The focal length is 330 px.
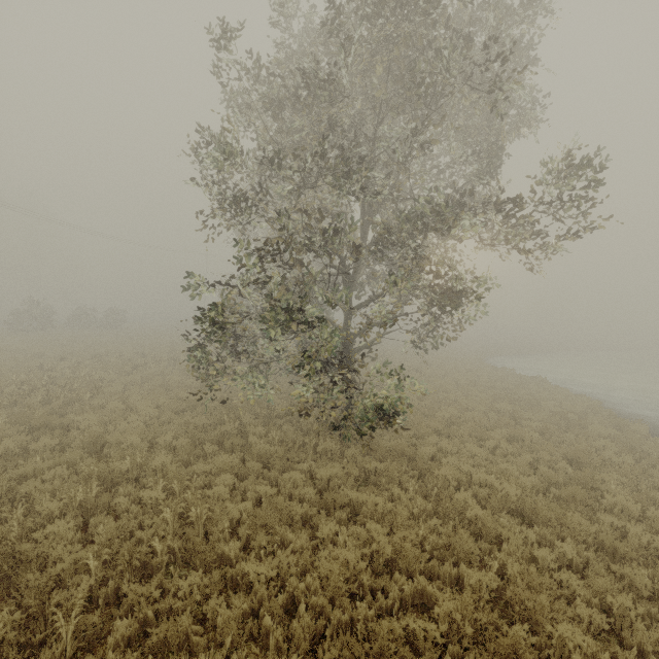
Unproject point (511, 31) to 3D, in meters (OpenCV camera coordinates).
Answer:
(4.50, -7.38, 8.16)

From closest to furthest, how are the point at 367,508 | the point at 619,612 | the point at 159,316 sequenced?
the point at 619,612 → the point at 367,508 → the point at 159,316

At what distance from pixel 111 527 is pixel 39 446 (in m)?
5.51

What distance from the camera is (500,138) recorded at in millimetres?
10039

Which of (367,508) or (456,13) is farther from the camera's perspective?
(456,13)

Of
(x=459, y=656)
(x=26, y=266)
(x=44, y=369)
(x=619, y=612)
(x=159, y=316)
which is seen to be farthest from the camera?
(x=159, y=316)

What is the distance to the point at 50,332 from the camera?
31203 millimetres

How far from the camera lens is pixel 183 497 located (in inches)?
281

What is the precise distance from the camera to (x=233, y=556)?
5.74m

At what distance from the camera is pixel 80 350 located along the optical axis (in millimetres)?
23812

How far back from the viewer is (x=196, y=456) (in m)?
9.48

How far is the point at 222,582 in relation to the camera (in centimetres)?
530

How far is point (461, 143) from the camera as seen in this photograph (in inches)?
412

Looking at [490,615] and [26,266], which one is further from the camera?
[26,266]

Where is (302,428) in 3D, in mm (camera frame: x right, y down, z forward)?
(-1007, 3666, 12156)

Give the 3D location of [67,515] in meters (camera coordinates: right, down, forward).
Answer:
(-5.23, 3.71, 6.57)

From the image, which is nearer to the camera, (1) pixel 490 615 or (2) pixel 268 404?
(1) pixel 490 615

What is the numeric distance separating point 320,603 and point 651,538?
24.6ft

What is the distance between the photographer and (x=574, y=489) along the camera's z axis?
7.97 meters

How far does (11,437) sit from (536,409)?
19642mm
